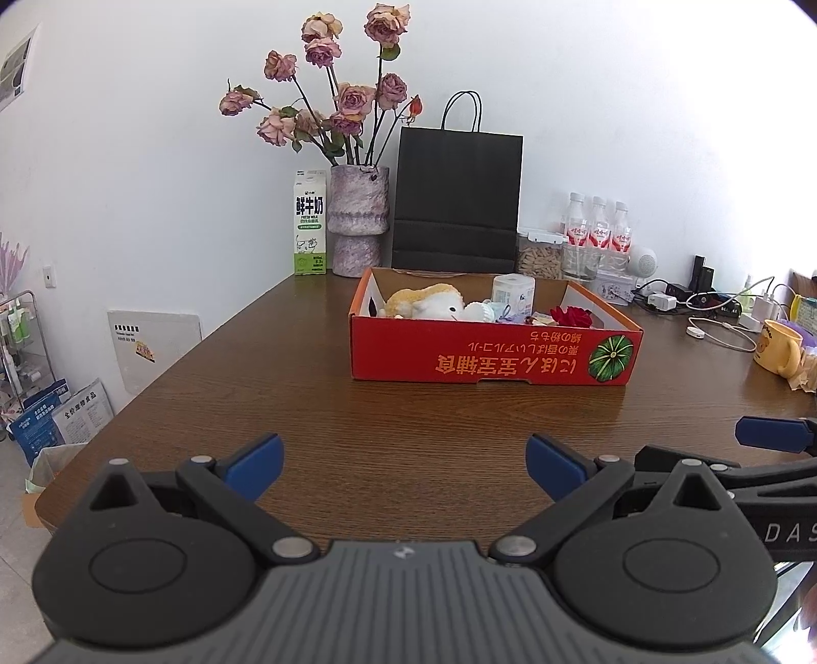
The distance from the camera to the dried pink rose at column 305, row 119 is 0.682 m.
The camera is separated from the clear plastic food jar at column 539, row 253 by 0.747 m.
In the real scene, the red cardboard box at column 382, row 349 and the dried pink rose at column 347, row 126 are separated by 0.471 m, point to point.
